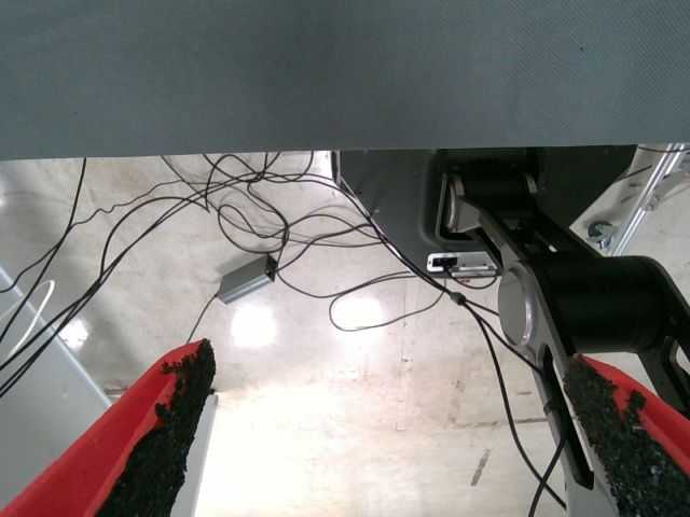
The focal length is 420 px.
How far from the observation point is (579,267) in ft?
1.693

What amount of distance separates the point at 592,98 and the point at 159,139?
193mm

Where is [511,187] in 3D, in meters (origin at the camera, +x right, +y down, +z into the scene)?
(0.310, -0.147, 0.816)

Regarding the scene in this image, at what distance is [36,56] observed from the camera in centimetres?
16.2

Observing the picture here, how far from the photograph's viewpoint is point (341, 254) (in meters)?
1.401

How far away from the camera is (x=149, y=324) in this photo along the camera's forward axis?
161.7 cm

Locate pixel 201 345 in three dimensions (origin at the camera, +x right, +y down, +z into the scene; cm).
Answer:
(-3.2, 1.7, 8.8)

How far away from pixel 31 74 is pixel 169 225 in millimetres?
1212

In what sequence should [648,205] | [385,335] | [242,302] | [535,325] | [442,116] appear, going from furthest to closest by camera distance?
[385,335] → [242,302] → [648,205] → [535,325] → [442,116]

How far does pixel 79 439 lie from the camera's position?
0.064 metres

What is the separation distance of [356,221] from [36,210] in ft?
3.143

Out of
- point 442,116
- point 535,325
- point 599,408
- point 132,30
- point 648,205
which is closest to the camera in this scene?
point 599,408

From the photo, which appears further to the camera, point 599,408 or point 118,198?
point 118,198

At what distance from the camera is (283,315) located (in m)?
1.601

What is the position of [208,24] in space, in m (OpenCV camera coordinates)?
(-0.054, -0.090, 0.157)

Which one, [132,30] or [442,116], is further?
[442,116]

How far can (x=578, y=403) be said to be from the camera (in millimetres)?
93

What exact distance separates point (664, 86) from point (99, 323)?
1.831 metres

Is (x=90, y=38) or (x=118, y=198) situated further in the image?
(x=118, y=198)

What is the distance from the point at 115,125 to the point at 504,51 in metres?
0.167

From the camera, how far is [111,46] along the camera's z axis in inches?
6.32

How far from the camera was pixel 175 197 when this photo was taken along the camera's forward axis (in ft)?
4.015

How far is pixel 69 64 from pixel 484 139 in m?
0.177
